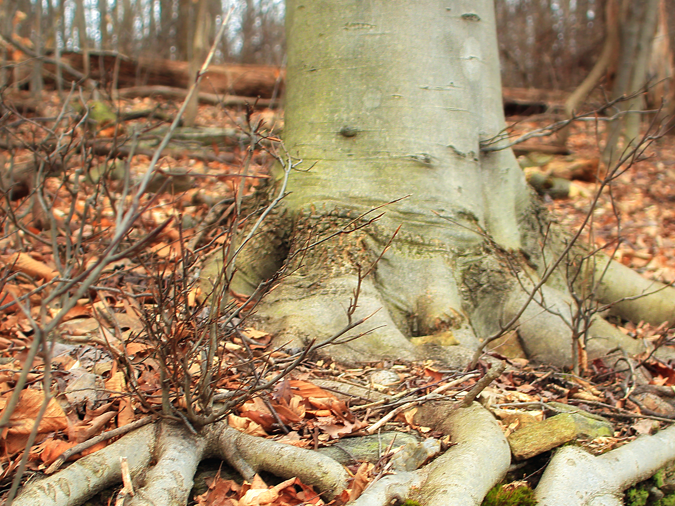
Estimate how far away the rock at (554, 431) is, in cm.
260.7
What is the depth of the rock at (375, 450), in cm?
246.5
